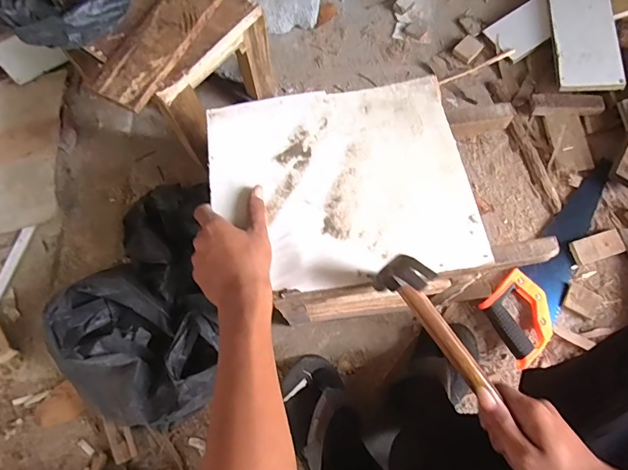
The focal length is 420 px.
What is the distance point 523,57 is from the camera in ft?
2.830

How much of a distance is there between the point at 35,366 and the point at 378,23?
3.065 feet

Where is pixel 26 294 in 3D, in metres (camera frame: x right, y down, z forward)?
(-0.489, 0.101, 0.761)

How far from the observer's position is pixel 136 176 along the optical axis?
2.749ft

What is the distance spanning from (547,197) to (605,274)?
169 mm

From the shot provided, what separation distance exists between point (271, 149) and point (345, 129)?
98 millimetres

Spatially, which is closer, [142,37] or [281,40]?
[142,37]

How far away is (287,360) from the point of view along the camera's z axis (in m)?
0.718

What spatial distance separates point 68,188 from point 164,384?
16.77 inches

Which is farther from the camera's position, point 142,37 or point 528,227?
point 528,227

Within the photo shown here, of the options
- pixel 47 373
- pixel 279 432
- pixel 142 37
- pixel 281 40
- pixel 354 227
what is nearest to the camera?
pixel 279 432

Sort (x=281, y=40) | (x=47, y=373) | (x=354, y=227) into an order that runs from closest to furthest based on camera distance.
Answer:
(x=354, y=227), (x=47, y=373), (x=281, y=40)

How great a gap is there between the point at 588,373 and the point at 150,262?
0.633m

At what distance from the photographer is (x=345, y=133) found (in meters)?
0.541

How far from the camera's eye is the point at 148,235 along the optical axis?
0.691 metres

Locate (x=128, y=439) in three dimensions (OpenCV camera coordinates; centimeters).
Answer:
(-29.1, 32.4, 68.8)

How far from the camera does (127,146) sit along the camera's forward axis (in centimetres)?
86.2

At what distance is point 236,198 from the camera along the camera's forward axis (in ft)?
1.685

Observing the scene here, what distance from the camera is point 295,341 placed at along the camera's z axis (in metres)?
0.710

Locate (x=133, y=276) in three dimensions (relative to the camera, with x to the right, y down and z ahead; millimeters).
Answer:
(-283, 66, 690)

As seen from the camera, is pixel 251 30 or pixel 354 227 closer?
pixel 354 227

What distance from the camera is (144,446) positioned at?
69.4 cm

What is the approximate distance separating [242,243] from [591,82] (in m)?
0.778
